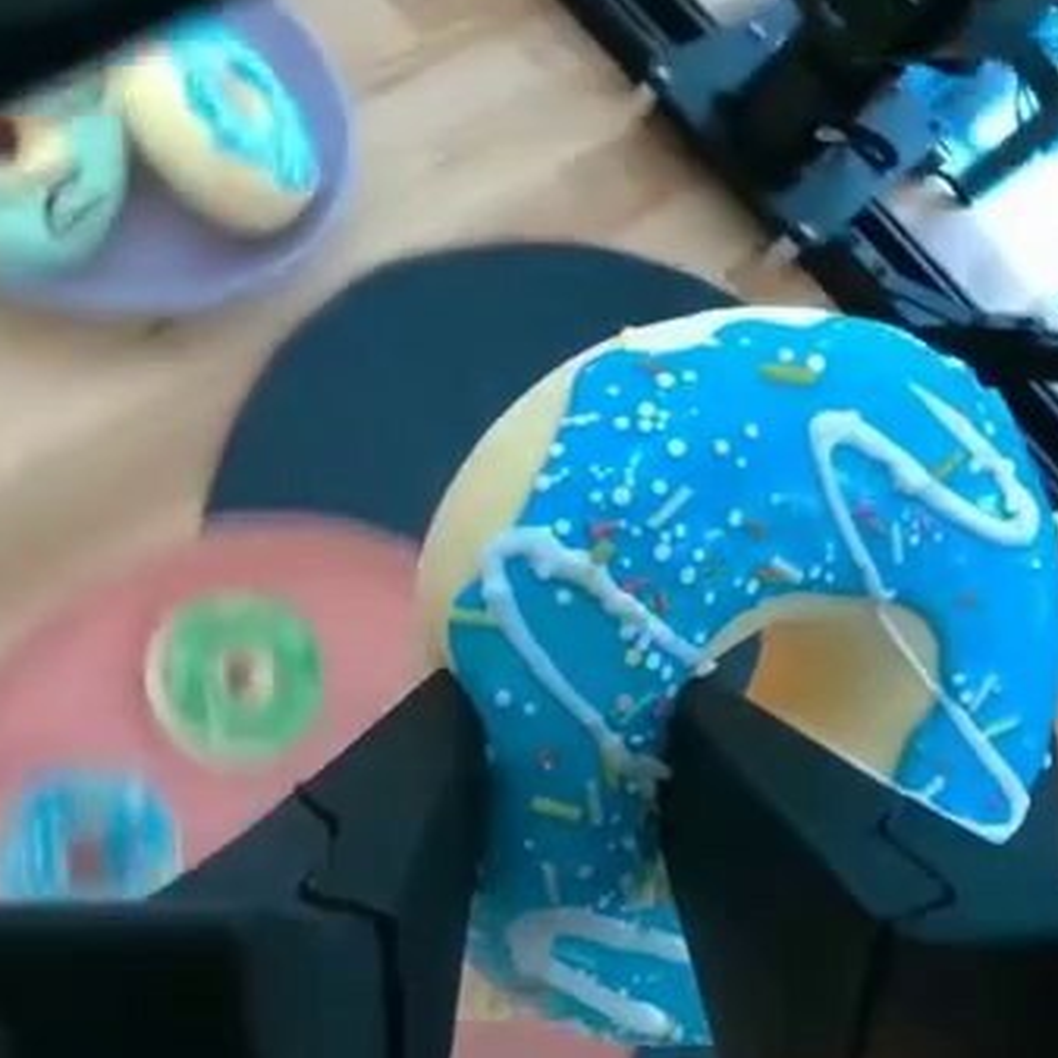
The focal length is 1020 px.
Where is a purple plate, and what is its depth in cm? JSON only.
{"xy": [171, 268], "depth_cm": 34.7}
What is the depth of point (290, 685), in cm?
29.2
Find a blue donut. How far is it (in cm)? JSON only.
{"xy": [86, 817], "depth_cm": 25.4}
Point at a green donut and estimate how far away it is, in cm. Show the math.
Pixel: (233, 660)
Endpoints: (149, 679), (321, 679)
Size in pixels = 321 - 149 = 172 px
Physical size ≈ 4.8 cm
Depth = focal length * physical size / size in pixels = 1020 * 4.8 / 172 = 28.5 cm
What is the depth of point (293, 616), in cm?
30.1
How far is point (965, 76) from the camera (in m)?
0.452
